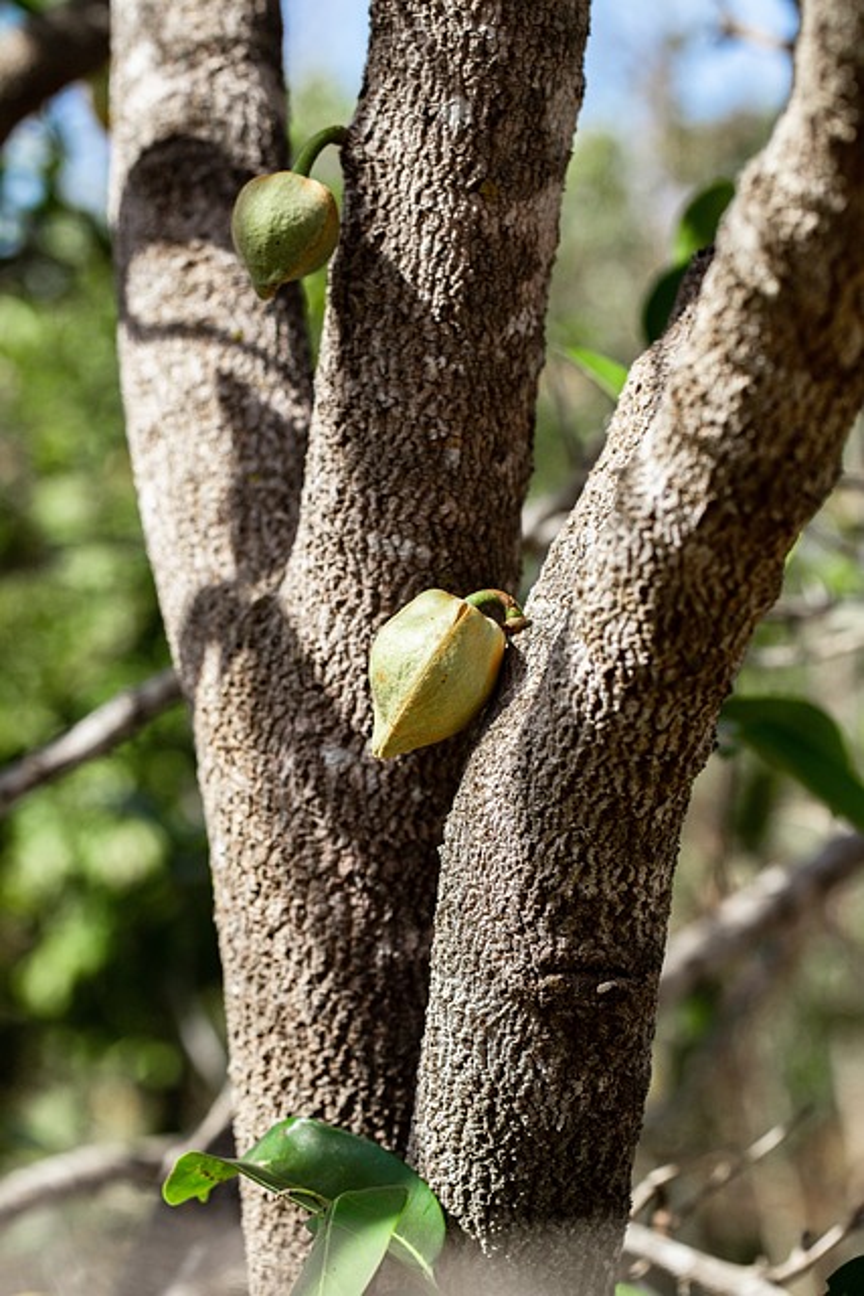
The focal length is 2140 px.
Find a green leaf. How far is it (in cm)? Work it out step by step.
Pixel: (322, 1179)
Endpoints: (187, 1153), (440, 1207)
Size in the image = sqrt((440 - 187)^2 + (1207 - 1153)^2) = 259 px
Actual size: about 4.8 cm
Distance from the camera = focal length * actual size / size in the image = 2140 * 4.8 / 259 = 39.7 cm
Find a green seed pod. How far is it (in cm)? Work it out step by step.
Pixel: (436, 667)
Endpoints: (373, 754), (490, 592)
Size in the image = sqrt((490 - 373)^2 + (754 - 592)^2) = 200 px
Actual size: about 3.7 cm
Distance from the camera = focal length * actual size / size in the image = 2140 * 3.7 / 200 = 39.6 cm
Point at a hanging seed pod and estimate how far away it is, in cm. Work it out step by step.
Pixel: (286, 221)
Endpoints: (257, 294), (330, 126)
Size in the image = sqrt((330 - 257)^2 + (294 - 126)^2) = 183 px
Actual size: about 3.5 cm
Distance from the camera = focal length * actual size / size in the image = 2140 * 3.5 / 183 = 40.9 cm
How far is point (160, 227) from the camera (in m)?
0.50
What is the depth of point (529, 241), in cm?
41.4
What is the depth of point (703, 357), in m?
0.32
